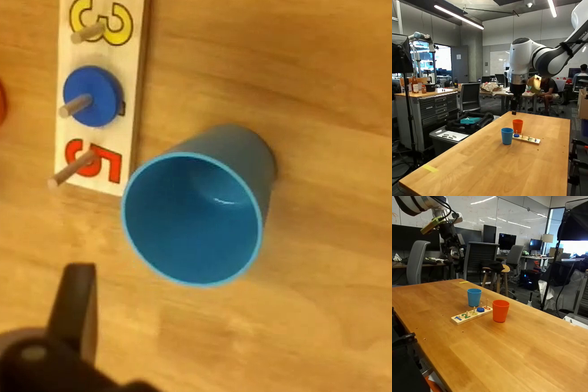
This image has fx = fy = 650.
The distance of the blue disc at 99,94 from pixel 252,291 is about 167 mm.
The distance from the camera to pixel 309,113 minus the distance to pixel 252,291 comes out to -60 mm.
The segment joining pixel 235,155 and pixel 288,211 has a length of 83 mm.
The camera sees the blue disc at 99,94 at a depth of 397 mm.
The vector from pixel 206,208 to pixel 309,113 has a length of 87 mm.
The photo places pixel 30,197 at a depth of 474 mm.
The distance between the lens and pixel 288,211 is 414 mm.
